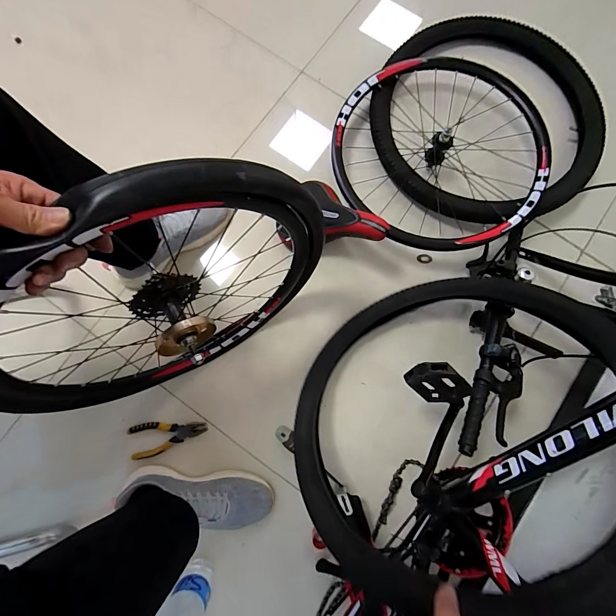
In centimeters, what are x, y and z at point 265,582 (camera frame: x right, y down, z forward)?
(-8.1, 52.2, 65.1)

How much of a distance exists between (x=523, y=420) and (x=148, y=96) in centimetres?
120.5

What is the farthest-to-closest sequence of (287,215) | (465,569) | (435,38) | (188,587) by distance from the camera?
(435,38), (188,587), (465,569), (287,215)

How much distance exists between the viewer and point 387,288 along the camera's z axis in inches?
29.96

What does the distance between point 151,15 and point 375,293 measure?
89.6 centimetres

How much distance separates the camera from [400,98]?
0.838 m

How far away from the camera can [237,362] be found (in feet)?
2.440

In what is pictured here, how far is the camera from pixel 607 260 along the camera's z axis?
0.752 m

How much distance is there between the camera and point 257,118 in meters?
0.902

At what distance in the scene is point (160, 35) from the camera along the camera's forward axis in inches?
33.25

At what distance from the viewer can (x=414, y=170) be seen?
0.767 metres

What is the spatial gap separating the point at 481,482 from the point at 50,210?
64.3 centimetres

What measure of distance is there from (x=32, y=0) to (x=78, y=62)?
0.494ft

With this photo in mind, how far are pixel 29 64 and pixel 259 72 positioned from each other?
0.664 m

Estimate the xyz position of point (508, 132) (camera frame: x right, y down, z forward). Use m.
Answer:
(0.454, -0.396, 0.774)

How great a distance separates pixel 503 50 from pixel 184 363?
97.5 cm

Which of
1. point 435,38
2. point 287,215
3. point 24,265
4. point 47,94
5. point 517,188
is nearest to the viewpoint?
point 24,265

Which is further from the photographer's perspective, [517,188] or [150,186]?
[517,188]

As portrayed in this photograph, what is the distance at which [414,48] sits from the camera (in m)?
0.834

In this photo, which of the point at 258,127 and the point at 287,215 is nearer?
the point at 287,215

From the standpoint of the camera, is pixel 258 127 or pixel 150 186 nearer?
pixel 150 186

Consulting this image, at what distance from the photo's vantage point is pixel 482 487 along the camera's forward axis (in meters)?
0.527

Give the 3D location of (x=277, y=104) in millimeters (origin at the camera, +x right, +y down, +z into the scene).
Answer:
(-77, -522, 878)
